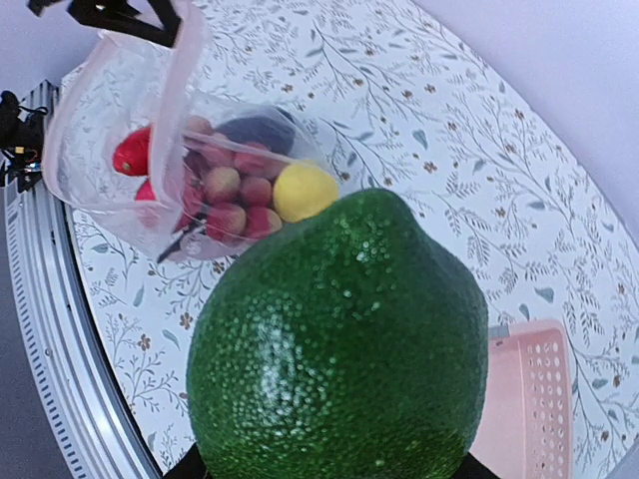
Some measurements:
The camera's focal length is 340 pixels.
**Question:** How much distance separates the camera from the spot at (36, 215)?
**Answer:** 42.5 centimeters

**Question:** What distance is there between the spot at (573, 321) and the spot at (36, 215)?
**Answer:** 80.2 centimeters

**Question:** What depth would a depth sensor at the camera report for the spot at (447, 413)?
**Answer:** 5.3 centimeters

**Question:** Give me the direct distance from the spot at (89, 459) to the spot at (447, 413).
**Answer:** 47.9 centimeters

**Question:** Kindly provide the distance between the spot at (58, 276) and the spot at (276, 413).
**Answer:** 50.4 centimeters

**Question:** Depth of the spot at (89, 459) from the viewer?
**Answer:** 30.1 centimeters

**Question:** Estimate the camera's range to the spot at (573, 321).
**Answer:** 33.4 centimeters

